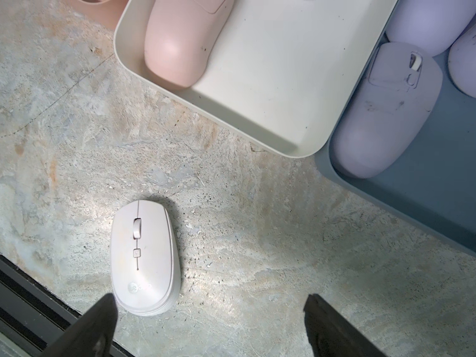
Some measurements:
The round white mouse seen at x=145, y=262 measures 0.06 m across.
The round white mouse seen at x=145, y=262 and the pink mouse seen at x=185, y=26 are 0.19 m apart.
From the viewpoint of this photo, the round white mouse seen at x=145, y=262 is 0.18 m away.
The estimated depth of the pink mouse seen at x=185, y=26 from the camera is 0.18 m.
